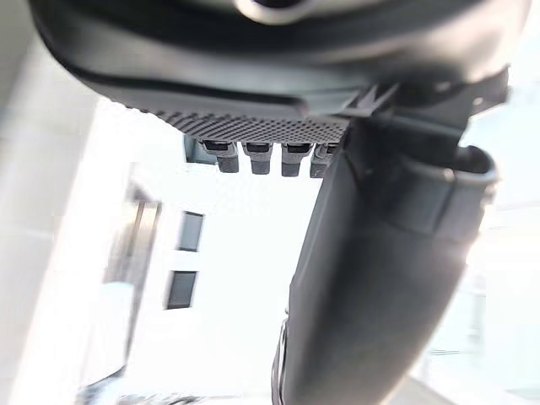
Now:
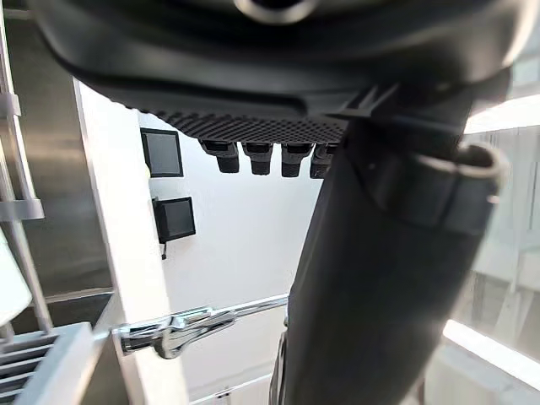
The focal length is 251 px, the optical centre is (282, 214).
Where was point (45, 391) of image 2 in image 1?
out of view
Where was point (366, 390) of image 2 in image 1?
on the gripper
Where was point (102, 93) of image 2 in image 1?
on the gripper
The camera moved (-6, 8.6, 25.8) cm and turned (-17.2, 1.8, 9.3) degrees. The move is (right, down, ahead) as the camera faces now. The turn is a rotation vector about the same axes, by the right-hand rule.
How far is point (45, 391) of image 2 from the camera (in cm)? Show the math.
In image 1: out of view, so can't triangulate
Depth by eye ≈ 18.4 cm
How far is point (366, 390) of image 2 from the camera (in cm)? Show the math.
In image 1: it moves with the camera, so can't triangulate
Depth by eye ≈ 6.0 cm
